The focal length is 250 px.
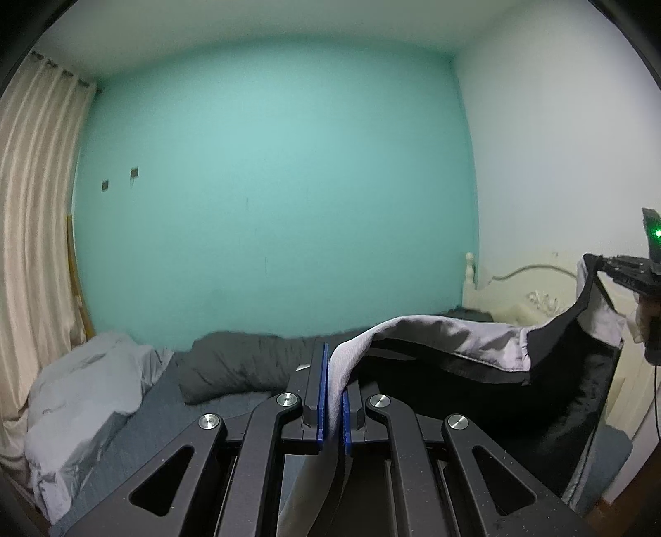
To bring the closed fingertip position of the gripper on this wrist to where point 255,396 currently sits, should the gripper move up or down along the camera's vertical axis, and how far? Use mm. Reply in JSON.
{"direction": "down", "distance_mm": 506}

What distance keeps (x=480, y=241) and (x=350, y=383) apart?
178.3cm

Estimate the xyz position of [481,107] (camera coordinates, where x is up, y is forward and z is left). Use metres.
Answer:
(1.178, 1.203, -1.022)

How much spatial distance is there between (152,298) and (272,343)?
0.822 m

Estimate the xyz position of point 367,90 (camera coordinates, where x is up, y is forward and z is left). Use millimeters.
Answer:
(1221, 1293, -234)

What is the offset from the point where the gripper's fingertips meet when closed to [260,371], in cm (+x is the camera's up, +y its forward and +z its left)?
(-37.8, 94.6, 32.5)

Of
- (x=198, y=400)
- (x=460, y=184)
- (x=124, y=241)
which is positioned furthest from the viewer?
(x=460, y=184)

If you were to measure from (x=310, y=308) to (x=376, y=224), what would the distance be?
61.5 cm

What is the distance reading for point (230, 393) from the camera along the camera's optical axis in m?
1.019

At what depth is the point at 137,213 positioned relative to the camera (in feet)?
3.898

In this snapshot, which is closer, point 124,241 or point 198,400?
point 198,400

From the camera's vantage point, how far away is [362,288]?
1.485 metres

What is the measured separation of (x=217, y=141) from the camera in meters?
1.215

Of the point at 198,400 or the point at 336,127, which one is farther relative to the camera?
the point at 336,127

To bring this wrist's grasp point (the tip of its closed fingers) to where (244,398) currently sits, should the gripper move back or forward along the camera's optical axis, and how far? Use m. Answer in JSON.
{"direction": "forward", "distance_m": 0.911}

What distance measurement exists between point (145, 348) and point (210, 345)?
1.595 ft

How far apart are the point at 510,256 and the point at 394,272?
737 mm

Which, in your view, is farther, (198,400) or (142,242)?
(142,242)

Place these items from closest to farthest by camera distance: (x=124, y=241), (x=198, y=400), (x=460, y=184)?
(x=198, y=400)
(x=124, y=241)
(x=460, y=184)

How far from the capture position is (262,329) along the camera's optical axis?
4.670 ft

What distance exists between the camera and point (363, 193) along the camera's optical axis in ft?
4.591

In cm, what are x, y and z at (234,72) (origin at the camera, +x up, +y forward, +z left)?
(134.1, 114.0, 62.5)

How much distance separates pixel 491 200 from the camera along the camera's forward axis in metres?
1.357

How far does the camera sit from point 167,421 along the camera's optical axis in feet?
2.606

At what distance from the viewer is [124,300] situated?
1.235 metres

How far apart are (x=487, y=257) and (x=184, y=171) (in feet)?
6.487

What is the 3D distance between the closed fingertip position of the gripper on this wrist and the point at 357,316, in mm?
1394
